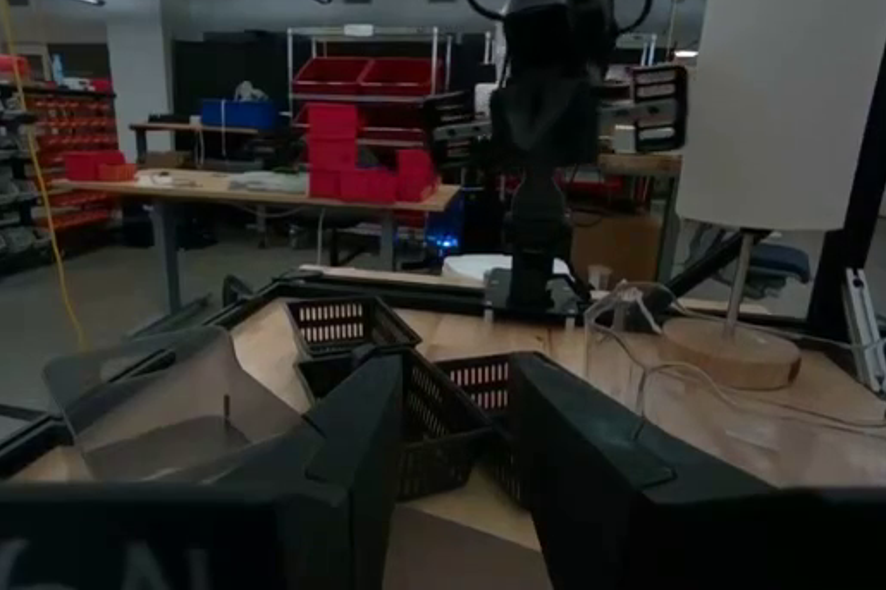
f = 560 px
Operator: Is the black slatted basket seen at (475,374) beyond where the jaws end up after a 20 inches advance along their pointing direction?
[A] No
[B] Yes
Robot: [A] No
Operator: How far does the black slatted basket seen at (475,374) sit to either side of the jaws?
[A] right 1.7 inches
[B] left 1.7 inches
Robot: [A] right 1.7 inches
